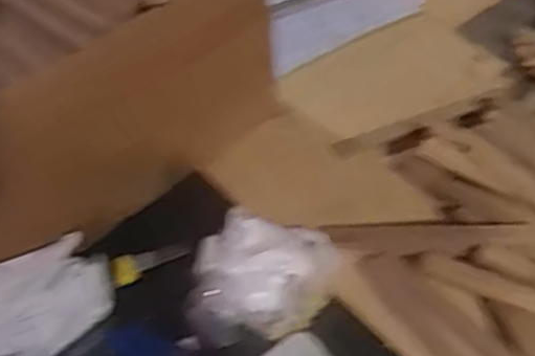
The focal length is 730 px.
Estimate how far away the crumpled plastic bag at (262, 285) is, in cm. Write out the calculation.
Edges: (192, 266), (340, 265)
True size ≈ 14.1 cm
Size in pixels = √((340 - 192)² + (266 - 265)²) = 148 px
Distance from the camera = focal length · true size / size in pixels = 730 · 14.1 / 148 = 69.5 cm
